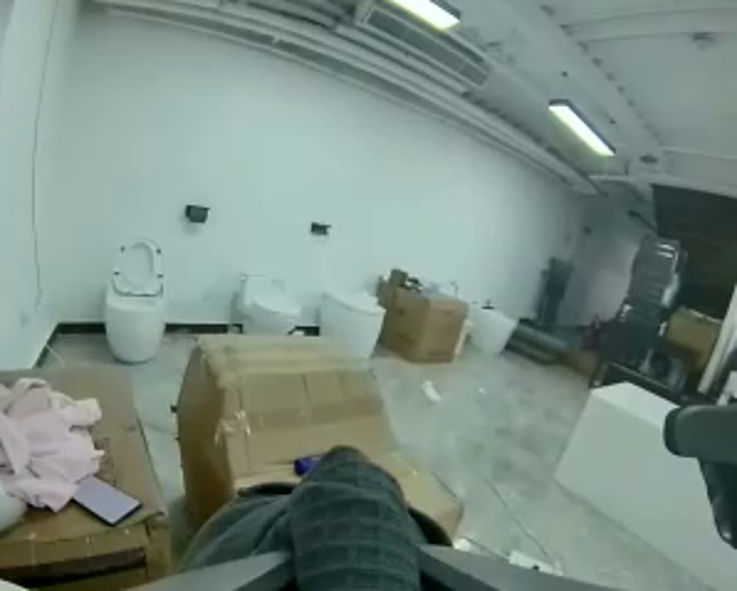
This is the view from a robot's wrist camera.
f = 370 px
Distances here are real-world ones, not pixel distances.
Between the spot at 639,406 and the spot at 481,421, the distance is 1.06m.
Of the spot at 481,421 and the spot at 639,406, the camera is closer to the spot at 639,406.
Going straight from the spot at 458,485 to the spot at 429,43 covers 3.27m.
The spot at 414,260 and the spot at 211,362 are 3.35m apart.
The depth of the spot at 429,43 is 2.89m.
